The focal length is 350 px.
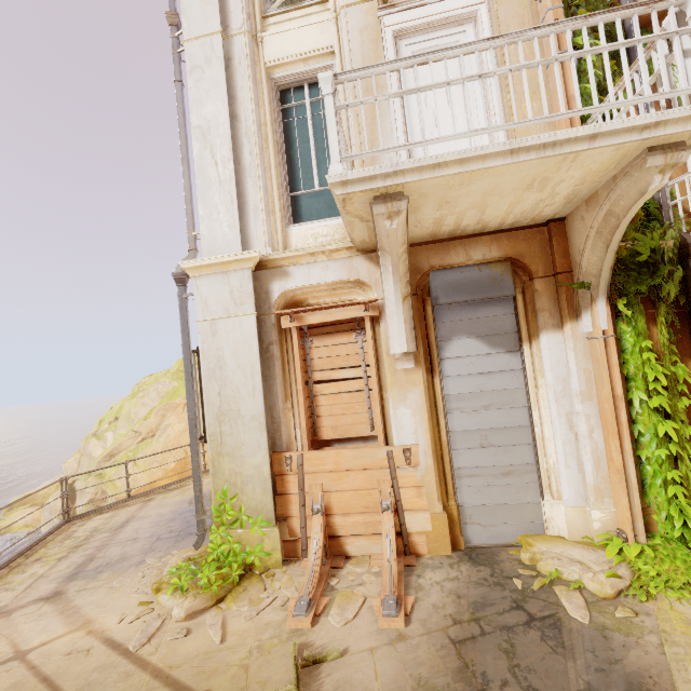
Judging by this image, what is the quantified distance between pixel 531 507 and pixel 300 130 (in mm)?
7151

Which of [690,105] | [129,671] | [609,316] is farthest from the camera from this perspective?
[609,316]

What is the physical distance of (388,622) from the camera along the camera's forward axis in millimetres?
3725

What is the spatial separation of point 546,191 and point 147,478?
31.8 metres

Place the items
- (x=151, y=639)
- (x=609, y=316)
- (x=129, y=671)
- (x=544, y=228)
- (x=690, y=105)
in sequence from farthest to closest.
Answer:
(x=544, y=228), (x=609, y=316), (x=151, y=639), (x=129, y=671), (x=690, y=105)

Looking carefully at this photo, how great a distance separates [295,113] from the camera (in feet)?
20.0

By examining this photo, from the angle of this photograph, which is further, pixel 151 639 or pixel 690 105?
pixel 151 639

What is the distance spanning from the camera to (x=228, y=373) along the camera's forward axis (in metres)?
5.36

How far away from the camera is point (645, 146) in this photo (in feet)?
10.6

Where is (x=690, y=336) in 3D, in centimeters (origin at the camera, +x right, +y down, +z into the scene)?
(534, -14, 535)

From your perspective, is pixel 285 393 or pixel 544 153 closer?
pixel 544 153

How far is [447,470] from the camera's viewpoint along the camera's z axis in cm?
518

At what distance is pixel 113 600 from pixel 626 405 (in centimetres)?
745

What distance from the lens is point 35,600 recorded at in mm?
4953

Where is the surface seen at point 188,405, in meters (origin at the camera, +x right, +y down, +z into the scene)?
(-2.54, 0.97, 5.59)

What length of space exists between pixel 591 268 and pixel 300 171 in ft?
15.5

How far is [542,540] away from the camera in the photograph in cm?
474

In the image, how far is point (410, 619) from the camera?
382 cm

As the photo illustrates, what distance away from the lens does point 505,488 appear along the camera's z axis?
200 inches

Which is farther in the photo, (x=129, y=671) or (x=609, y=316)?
(x=609, y=316)

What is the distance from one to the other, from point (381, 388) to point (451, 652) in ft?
10.5

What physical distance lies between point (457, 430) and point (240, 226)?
4.74 m

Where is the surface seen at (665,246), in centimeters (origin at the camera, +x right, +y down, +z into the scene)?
(430, -133, 464)
